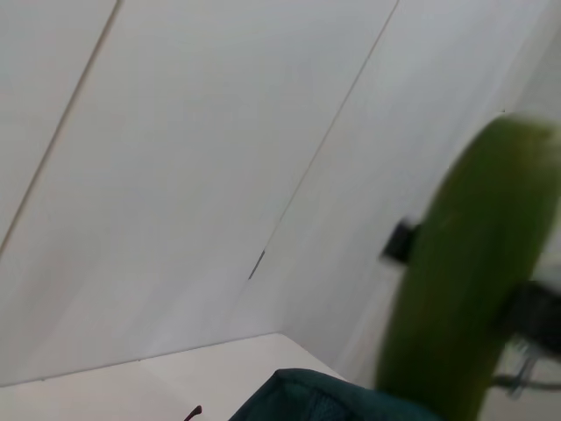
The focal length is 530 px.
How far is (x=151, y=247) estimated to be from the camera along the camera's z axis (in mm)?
499

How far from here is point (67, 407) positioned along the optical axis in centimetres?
46.3

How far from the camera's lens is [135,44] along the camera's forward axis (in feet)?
1.214

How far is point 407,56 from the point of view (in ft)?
2.511

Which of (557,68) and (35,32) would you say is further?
(557,68)

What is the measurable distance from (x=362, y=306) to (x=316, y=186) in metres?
0.643

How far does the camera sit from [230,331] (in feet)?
2.445

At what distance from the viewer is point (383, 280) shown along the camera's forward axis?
1.340m

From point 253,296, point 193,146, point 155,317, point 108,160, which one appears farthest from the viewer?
point 253,296

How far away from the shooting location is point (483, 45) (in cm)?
104.1

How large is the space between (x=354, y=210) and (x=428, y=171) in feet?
1.113

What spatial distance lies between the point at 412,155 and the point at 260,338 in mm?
454

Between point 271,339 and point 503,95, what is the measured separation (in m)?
0.967

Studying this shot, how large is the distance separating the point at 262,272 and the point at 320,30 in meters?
0.330

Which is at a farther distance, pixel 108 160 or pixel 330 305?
pixel 330 305

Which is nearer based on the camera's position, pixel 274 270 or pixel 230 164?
pixel 230 164

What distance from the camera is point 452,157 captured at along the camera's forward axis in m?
1.287

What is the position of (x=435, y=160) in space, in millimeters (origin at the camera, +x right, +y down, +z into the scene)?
(353, -115, 1178)

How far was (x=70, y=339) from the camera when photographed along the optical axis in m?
0.472

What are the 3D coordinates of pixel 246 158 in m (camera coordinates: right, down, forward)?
(-0.029, -0.057, 0.554)

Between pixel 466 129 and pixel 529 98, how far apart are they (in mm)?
524

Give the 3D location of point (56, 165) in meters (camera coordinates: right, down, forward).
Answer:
(-0.148, -0.033, 0.366)

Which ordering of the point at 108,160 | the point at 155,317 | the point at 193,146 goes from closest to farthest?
the point at 108,160, the point at 193,146, the point at 155,317
